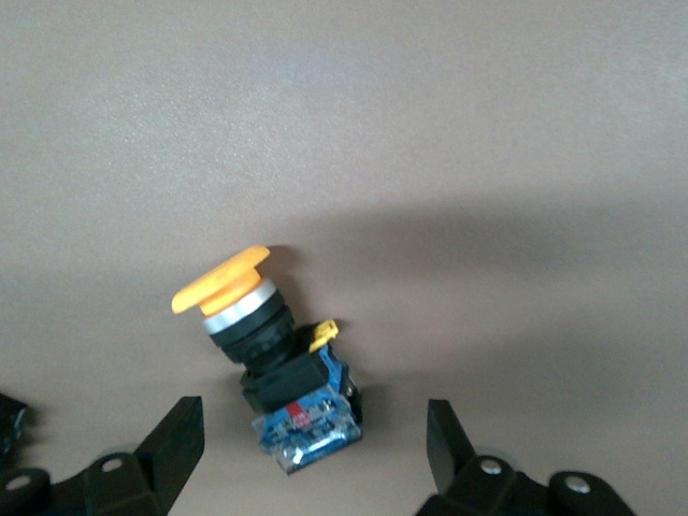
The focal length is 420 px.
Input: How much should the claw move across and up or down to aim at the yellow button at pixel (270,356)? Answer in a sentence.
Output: Move 0.015 m left and 0.030 m up.
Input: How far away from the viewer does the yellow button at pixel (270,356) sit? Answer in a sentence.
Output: I'd say 0.139 m.
